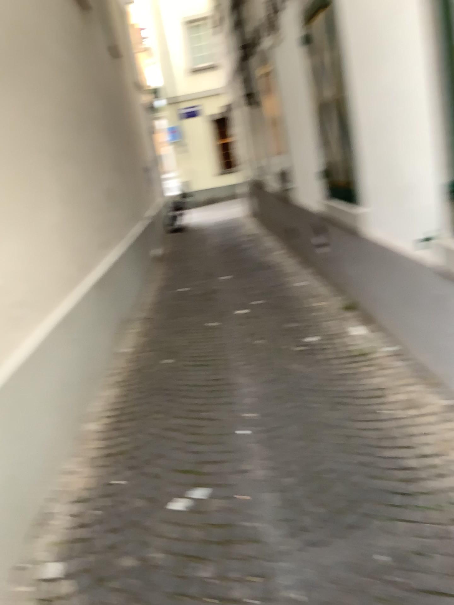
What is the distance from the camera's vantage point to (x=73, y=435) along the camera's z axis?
9.42ft

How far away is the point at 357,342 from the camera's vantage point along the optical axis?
3.66 metres

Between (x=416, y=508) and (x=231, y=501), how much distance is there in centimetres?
78

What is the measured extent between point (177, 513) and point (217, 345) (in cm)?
204

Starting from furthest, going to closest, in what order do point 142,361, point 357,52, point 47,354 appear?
1. point 142,361
2. point 357,52
3. point 47,354

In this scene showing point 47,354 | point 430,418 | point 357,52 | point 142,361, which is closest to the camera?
point 430,418

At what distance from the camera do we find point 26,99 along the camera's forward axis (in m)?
3.16

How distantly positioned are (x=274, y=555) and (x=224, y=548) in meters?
0.20

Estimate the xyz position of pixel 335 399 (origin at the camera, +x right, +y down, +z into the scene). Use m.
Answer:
(0.62, 0.57, 2.95)

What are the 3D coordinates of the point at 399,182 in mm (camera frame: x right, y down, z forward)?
(987, -683, 2938)

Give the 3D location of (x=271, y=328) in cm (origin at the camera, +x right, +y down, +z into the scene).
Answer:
(37, 24, 434)

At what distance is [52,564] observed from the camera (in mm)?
2020

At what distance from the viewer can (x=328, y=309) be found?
4.49m

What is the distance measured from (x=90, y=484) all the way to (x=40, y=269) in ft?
4.02

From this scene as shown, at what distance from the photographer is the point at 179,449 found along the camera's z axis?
2.76 m

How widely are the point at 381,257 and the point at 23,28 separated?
274 centimetres

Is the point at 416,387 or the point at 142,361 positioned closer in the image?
the point at 416,387

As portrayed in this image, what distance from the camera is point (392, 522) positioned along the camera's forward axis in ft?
6.44

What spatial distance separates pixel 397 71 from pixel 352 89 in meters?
0.91

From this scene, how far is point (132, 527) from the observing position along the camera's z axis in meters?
2.20

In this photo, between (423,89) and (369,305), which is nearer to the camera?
(423,89)

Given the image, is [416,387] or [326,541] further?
[416,387]

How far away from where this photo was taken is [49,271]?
309cm
